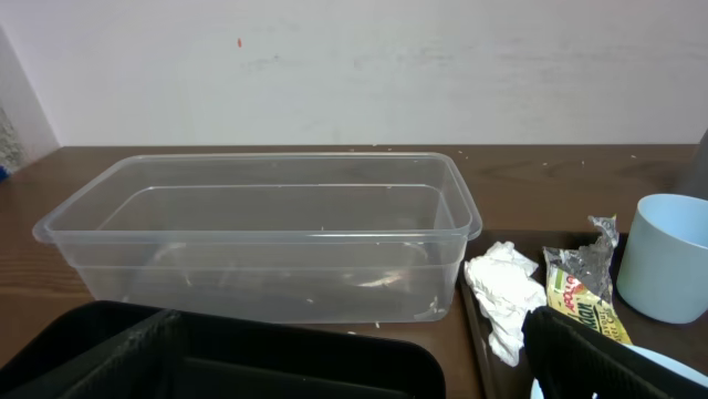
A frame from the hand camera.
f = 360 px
the light blue cup at (662, 278) fingertip range (centimetres) ... 28.7
fingertip centering move for the brown serving tray at (675, 339) (centimetres; use signs: + is right and up) ... 24.6, -14.5
approach-axis distance from fingertips to the brown serving tray at (675, 339) (centimetres) ... 12.9
